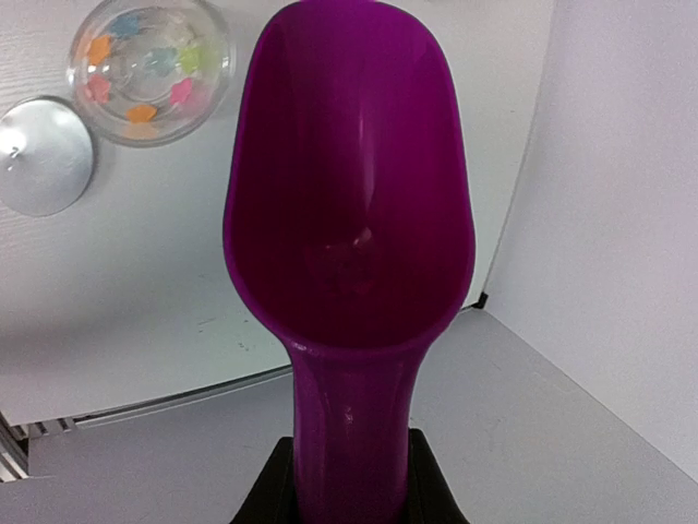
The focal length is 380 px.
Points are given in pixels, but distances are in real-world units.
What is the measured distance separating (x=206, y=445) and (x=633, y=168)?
632mm

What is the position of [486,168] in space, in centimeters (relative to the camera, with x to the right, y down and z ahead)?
(19.6, -12.7, 46.9)

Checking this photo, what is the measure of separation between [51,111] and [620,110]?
61.2 cm

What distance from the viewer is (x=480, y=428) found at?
430 mm

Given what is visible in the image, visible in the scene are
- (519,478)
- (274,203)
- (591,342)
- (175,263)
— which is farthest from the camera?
(591,342)

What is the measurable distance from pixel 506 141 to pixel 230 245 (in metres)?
0.493

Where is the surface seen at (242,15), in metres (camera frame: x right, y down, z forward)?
(-0.074, -0.184, 0.232)

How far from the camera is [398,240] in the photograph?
0.331 feet

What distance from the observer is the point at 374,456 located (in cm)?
6.3

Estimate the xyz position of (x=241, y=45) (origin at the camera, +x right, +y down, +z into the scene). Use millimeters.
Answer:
(-75, -164, 244)

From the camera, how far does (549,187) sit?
50.6 cm

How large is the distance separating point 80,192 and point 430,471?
0.277 metres

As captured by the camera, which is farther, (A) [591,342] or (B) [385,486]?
(A) [591,342]

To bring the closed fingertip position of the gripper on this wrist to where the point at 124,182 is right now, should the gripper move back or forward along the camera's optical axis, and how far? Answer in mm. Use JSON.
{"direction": "forward", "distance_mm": 154}

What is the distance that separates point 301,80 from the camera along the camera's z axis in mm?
105

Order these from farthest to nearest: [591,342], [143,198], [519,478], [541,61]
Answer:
1. [591,342]
2. [541,61]
3. [519,478]
4. [143,198]

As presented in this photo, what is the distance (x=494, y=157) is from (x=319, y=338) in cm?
47.9

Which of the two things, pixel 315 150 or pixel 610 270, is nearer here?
pixel 315 150

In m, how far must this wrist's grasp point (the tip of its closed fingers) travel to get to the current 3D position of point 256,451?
0.332

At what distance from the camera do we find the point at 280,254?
3.73 inches

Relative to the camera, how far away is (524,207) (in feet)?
1.815

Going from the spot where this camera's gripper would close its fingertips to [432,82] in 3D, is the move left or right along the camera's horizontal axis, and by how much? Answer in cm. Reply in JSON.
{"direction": "right", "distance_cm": 2.7}

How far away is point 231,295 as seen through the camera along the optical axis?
352mm

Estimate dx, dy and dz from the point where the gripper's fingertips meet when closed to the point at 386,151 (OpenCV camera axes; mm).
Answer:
(14, -85, 15)

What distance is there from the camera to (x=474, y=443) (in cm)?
40.9

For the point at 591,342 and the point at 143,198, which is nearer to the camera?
the point at 143,198

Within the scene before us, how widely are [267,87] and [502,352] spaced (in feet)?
1.905
